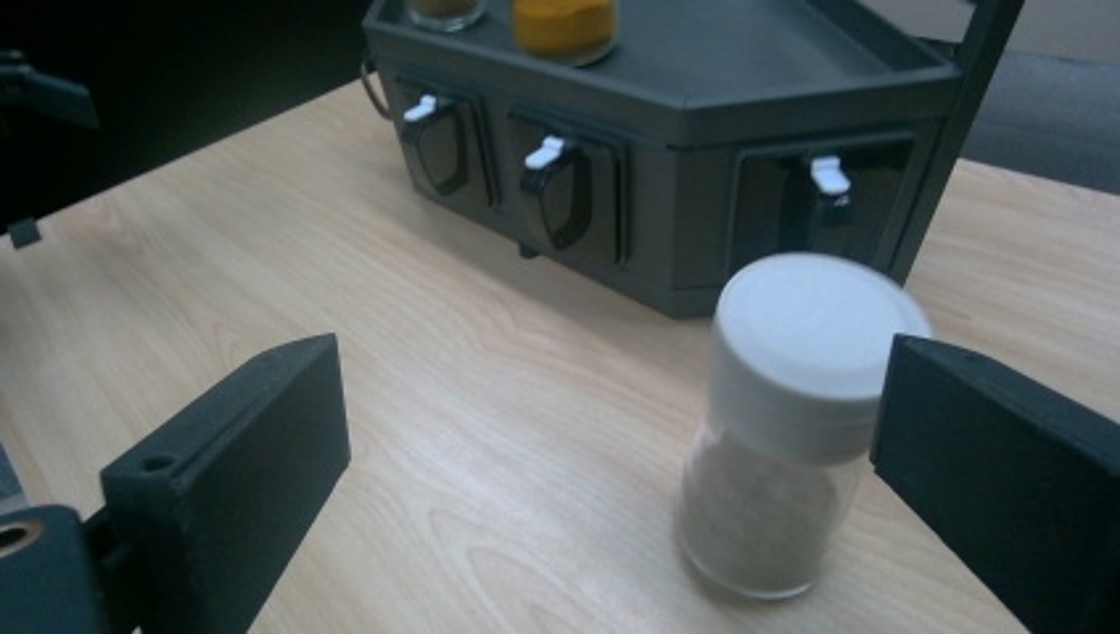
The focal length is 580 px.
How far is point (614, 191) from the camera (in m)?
0.309
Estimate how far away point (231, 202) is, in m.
0.524
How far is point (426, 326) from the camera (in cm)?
37.9
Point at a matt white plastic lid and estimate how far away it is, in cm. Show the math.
Pixel: (814, 313)
Endpoints: (758, 448), (851, 261)
Apparent span = sqrt((851 - 758)**2 + (448 - 261)**2) = 209 px
Physical span ~ 6.5 cm
Depth = focal length * physical span / apparent span = 580 * 6.5 / 209 = 18.0 cm
